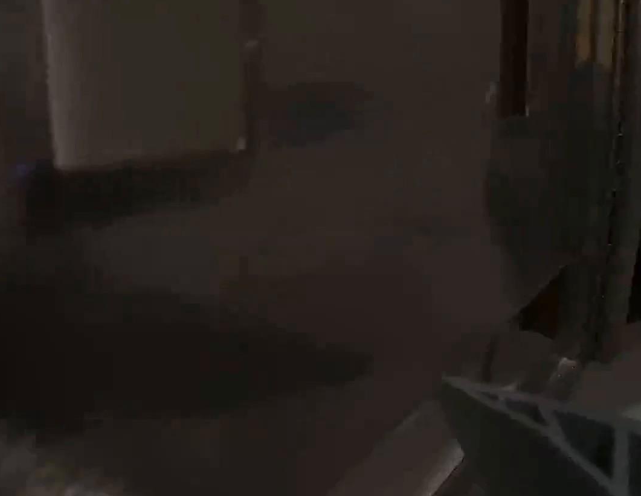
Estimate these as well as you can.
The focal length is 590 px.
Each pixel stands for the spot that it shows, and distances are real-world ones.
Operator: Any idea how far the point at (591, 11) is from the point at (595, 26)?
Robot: Straight line: 7 millimetres.
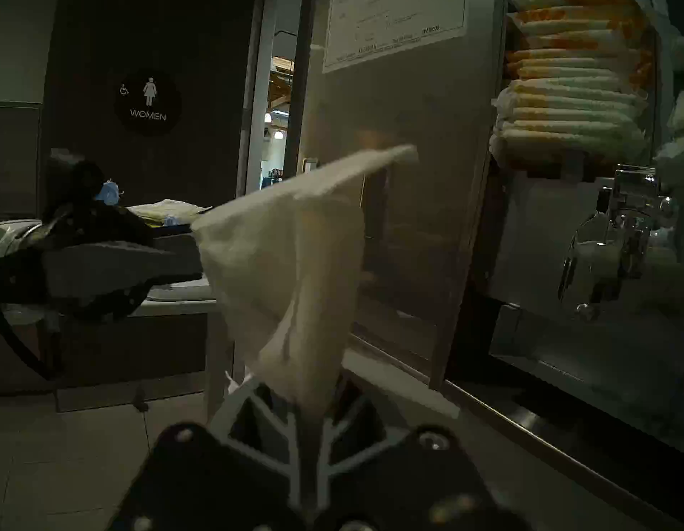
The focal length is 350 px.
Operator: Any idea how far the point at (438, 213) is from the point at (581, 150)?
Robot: Straight line: 129 millimetres.
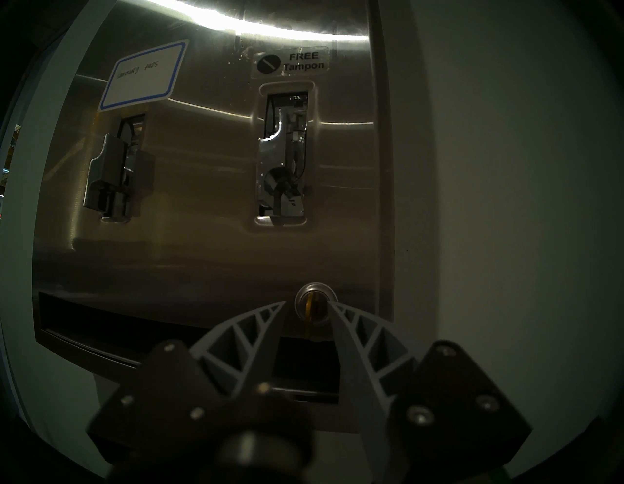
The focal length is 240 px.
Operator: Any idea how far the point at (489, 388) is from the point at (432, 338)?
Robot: Straight line: 134 millimetres.
